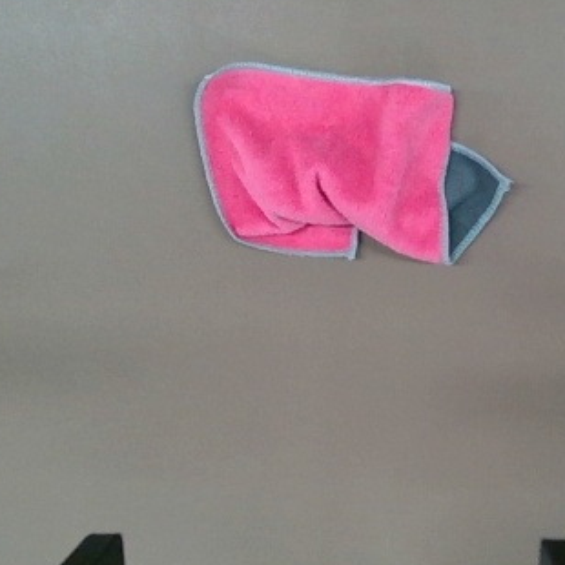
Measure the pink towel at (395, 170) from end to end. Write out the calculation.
Real size ≈ 24.2 cm
Edge pixels: (203, 151), (509, 182)
Apparent size = √((509 - 203)² + (182 - 151)²) = 308 px
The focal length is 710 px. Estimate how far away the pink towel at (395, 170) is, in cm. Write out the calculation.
Distance = focal length × real size / apparent size = 710 × 24.2 / 308 = 55.8 cm
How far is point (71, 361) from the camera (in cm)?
60.6
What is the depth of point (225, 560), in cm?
65.6
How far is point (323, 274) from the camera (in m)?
0.58
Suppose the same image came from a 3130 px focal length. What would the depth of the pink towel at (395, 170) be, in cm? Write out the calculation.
Distance = focal length × real size / apparent size = 3130 × 24.2 / 308 = 245.9 cm
